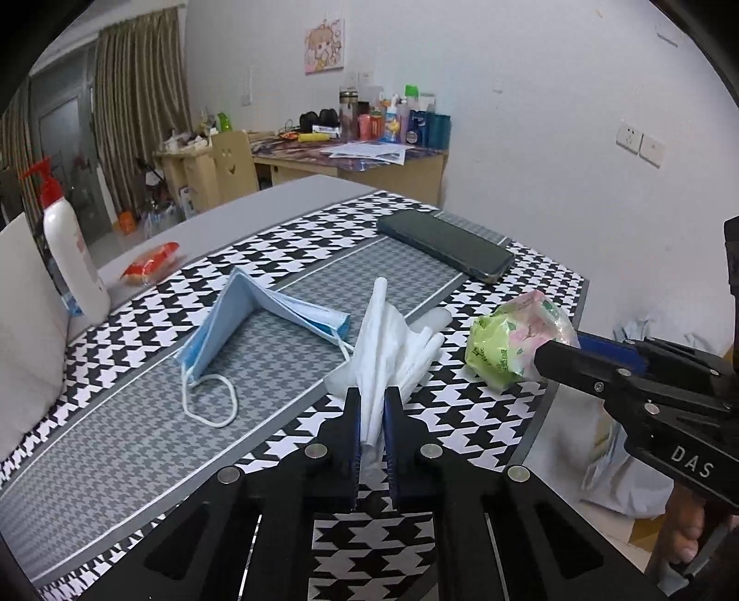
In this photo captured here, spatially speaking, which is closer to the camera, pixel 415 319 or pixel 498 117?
pixel 415 319

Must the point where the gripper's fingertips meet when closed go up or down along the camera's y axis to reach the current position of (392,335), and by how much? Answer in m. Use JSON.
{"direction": "up", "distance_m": 0.028}

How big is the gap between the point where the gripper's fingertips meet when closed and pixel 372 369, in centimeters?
1.5

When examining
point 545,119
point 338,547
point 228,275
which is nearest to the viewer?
point 338,547

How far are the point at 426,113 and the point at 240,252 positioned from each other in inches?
37.17

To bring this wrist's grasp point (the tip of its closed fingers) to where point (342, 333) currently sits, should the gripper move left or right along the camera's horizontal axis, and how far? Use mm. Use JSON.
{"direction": "left", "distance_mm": 21}

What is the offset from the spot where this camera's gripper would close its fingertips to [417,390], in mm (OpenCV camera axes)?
(30, 10, 50)

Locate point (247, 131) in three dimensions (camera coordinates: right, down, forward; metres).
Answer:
(-0.950, -1.461, 1.665)

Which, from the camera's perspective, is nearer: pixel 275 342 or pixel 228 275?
pixel 275 342

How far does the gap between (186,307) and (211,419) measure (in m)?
0.131

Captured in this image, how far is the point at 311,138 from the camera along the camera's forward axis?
3.003ft

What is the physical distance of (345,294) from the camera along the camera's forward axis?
9.85 inches

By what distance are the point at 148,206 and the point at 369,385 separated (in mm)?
3317

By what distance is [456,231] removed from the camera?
32.5cm

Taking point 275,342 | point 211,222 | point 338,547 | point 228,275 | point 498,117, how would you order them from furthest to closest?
point 498,117 > point 211,222 > point 228,275 > point 275,342 > point 338,547

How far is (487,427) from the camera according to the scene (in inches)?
6.32

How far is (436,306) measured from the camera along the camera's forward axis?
243 millimetres

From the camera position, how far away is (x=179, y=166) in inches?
66.74

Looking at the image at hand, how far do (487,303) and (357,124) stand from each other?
104.9cm

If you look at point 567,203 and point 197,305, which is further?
point 567,203

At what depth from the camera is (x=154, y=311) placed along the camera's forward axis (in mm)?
225

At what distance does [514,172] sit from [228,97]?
230.2 cm

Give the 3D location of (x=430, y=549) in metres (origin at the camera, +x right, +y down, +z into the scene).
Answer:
(0.030, 0.115, 0.108)

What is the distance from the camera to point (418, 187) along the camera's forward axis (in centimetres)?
91.8

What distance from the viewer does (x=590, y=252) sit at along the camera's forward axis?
0.762 m

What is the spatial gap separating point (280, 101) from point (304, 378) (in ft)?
6.140

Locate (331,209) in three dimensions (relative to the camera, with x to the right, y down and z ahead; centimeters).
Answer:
(-5.9, -16.5, 39.2)
